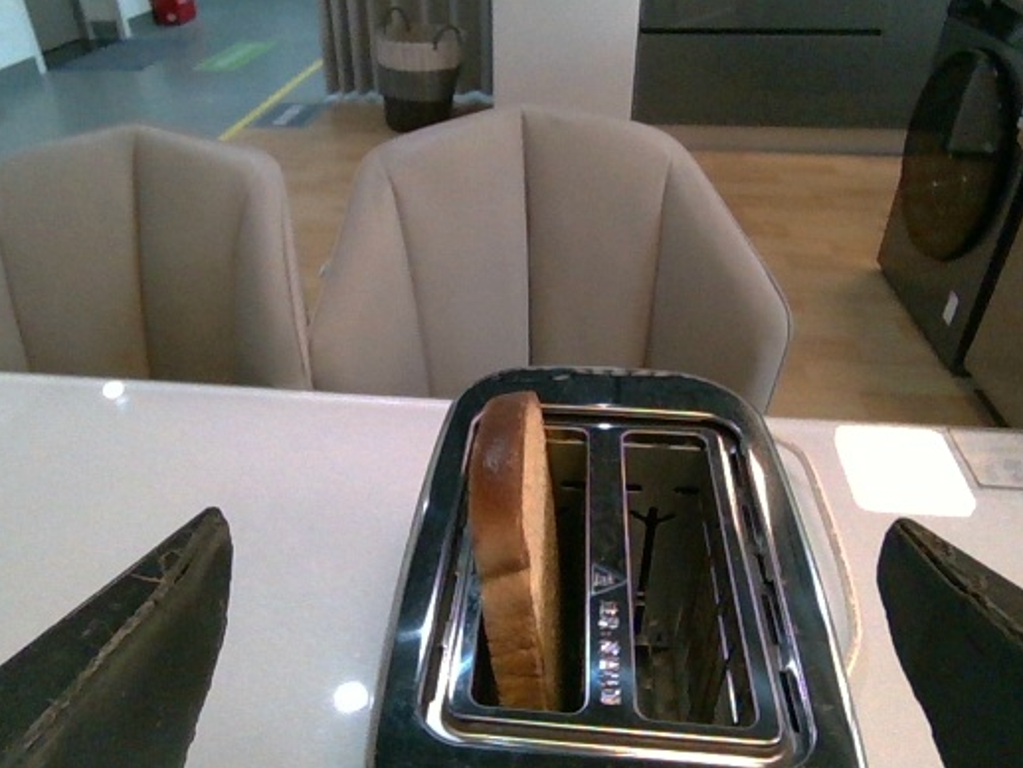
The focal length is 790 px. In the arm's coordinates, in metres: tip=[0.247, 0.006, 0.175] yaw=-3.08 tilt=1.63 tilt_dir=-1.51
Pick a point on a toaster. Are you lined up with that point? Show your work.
Toaster: pixel (618, 753)
Where the gripper would land if lowered vertically: below the image
Error right in the image ≈ 0.027 m
Error up in the image ≈ 0.074 m
Image right, in the arm's axes = (cos(yaw), sin(yaw)) = (cos(-3.08), sin(-3.08)) = (-0.998, -0.062)
Image up, in the arm's axes = (-sin(yaw), cos(yaw)) = (0.062, -0.998)
Move = error right * image right + error up * image up = 0.027 * (-0.998, -0.062) + 0.074 * (0.062, -0.998) = (-0.022, -0.076) m
Goal = tip + move = (0.247, 0.006) + (-0.022, -0.076) = (0.225, -0.070) m
Length of the move = sqrt((-0.022)^2 + (-0.076)^2) = 0.079 m
Lined up (within 0.02 m)? 0.079 >= 0.02, so no
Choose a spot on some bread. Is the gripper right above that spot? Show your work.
Bread: pixel (513, 545)
Where the gripper would land if lowered vertically: below the image
Error right in the image ≈ -0.003 m
Error up in the image ≈ 0.120 m
Image right, in the arm's axes = (cos(yaw), sin(yaw)) = (cos(-3.08), sin(-3.08)) = (-0.998, -0.062)
Image up, in the arm's axes = (-sin(yaw), cos(yaw)) = (0.062, -0.998)
Move = error right * image right + error up * image up = -0.003 * (-0.998, -0.062) + 0.120 * (0.062, -0.998) = (0.010, -0.120) m
Goal = tip + move = (0.247, 0.006) + (0.010, -0.120) = (0.257, -0.114) m
Length of the move = sqrt(0.010^2 + (-0.120)^2) = 0.120 m
Lined up (within 0.02 m)? 0.120 >= 0.02, so no
